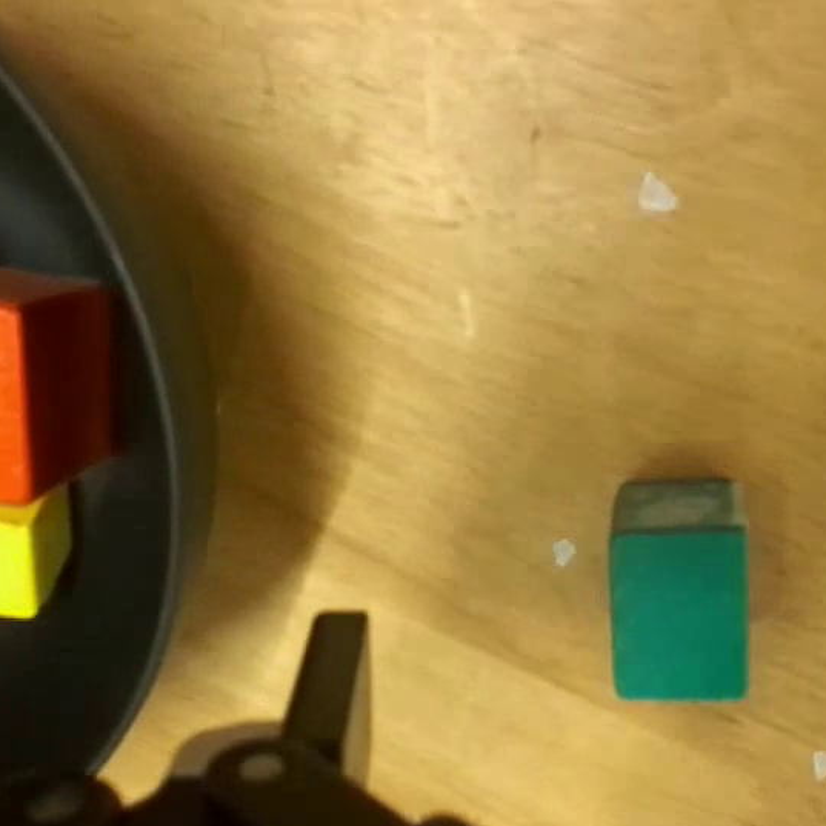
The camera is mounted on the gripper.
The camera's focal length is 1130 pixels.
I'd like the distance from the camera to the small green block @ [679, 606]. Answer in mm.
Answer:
200
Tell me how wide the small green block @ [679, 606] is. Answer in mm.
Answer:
24
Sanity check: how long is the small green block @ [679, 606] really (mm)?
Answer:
44
